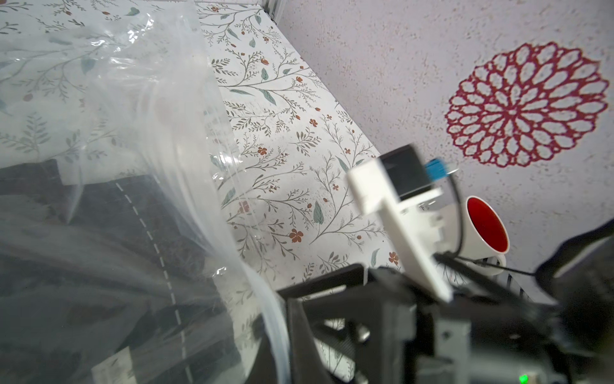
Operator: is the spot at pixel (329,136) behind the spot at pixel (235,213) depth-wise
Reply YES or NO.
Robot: YES.
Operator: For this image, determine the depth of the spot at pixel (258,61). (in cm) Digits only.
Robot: 40.5
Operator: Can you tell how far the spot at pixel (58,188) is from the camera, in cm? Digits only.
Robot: 19.6
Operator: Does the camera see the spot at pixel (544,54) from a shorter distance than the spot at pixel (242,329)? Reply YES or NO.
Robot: NO.
